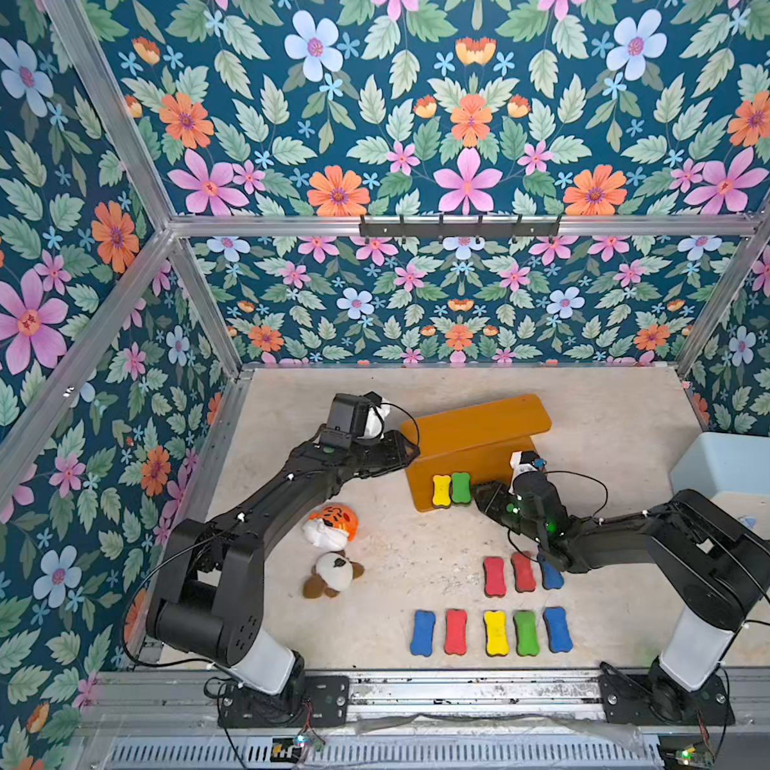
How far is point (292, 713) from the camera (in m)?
0.671
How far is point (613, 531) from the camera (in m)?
0.615
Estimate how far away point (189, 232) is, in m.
0.957
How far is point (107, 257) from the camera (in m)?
0.814
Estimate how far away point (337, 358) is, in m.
1.253
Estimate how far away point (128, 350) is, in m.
0.874
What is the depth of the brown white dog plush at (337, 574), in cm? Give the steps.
Actual size ≈ 9.1 cm
Opposite edges: (312, 574), (362, 574)
Size in the image = 362 - 312 = 50 px
Focal length ≈ 470 px
Distance = focal length * actual size / size in the image = 470 * 9.1 / 50 = 85.5 cm
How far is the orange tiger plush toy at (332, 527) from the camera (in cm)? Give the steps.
Actual size ≈ 9.0 cm
Opposite edges: (315, 545), (350, 509)
Size in the image = sqrt((350 - 315)^2 + (545 - 509)^2) = 50 px
Distance = focal length * actual size / size in the image = 470 * 9.0 / 50 = 84.6 cm
